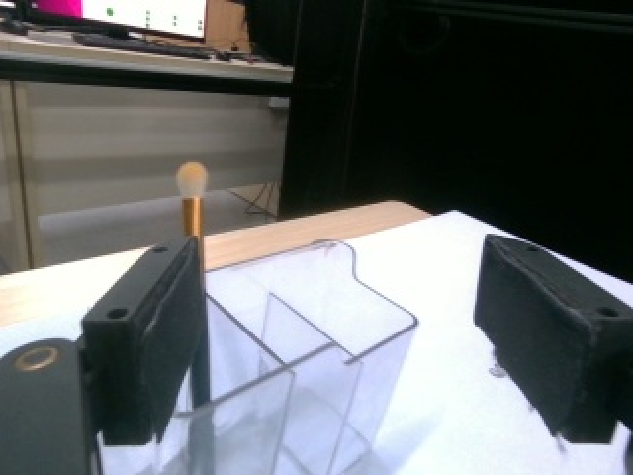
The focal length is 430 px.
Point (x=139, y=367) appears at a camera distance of 0.07 meters.
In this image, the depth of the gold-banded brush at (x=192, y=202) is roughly 0.17 meters.
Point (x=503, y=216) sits 1.27 meters from the camera.
